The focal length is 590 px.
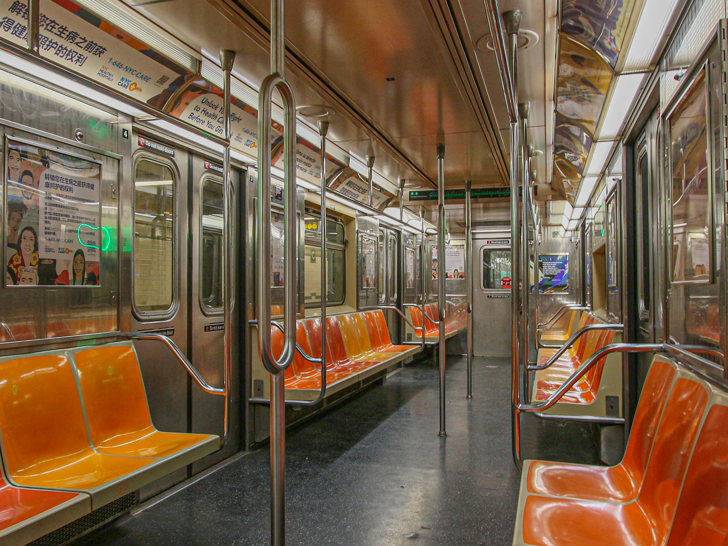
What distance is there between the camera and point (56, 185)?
296 centimetres

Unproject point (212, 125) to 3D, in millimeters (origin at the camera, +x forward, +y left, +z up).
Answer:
(4024, 1055, 1014)

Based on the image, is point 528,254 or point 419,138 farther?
point 528,254

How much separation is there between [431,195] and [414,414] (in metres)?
3.48

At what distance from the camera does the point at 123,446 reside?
9.82 feet

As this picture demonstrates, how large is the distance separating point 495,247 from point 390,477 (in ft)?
25.2

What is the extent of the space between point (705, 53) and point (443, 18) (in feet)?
3.55

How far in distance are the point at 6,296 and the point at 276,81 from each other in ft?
5.73

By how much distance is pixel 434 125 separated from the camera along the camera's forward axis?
4.76 metres

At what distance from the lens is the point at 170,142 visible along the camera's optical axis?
12.7ft

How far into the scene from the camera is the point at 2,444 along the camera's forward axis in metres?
2.46

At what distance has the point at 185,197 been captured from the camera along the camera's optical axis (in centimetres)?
409

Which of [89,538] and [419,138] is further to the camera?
[419,138]

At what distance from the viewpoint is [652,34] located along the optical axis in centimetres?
288

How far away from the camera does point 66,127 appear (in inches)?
120

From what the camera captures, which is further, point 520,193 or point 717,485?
point 520,193

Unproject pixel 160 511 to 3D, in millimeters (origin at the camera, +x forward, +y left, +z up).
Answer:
(3255, 1141, -1326)

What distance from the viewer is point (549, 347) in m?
6.75

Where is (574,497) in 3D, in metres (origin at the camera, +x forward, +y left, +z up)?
(2.25, -0.78, -0.83)

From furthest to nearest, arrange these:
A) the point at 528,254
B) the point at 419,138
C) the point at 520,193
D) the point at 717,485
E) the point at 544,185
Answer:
the point at 544,185
the point at 528,254
the point at 419,138
the point at 520,193
the point at 717,485

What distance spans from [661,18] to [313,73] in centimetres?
186

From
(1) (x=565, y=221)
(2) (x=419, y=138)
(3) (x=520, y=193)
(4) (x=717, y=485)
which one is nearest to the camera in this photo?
(4) (x=717, y=485)

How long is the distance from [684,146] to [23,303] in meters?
3.11
